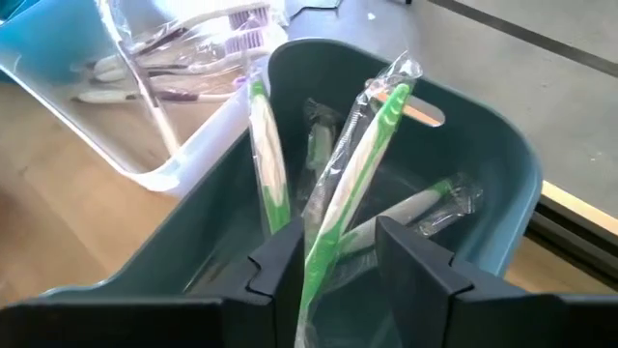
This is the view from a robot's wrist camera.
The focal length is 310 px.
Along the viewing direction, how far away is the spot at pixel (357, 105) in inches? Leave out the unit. 5.8
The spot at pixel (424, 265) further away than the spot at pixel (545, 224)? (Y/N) N.
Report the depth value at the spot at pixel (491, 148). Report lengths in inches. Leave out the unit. 5.7
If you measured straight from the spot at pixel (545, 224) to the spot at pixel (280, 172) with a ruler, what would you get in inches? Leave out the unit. 6.2
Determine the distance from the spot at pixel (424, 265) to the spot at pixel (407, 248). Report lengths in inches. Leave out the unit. 0.4
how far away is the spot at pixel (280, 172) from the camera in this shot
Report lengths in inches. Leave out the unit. 6.4
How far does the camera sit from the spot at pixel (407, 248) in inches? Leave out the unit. 3.1
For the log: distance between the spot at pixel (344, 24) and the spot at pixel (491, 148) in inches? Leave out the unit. 61.8
